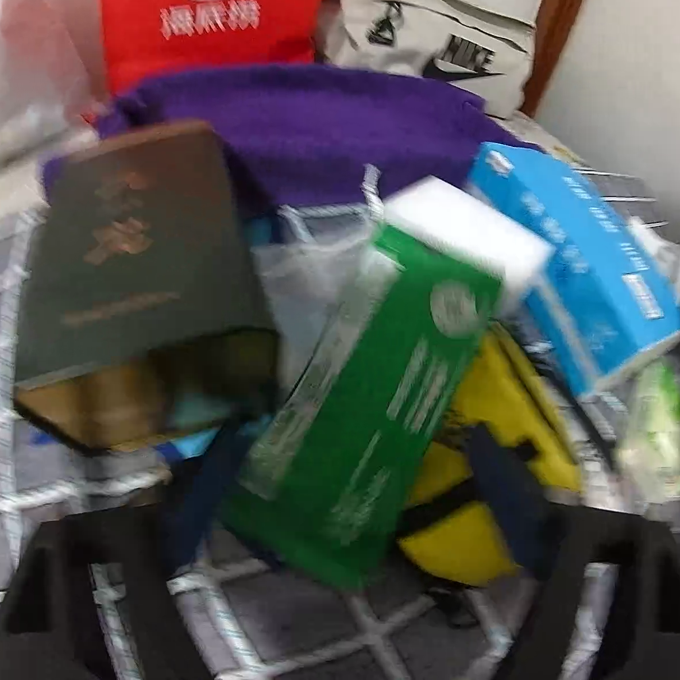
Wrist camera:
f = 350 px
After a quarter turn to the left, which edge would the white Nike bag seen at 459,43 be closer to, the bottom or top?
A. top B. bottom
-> A
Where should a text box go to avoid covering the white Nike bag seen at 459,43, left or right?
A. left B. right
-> A
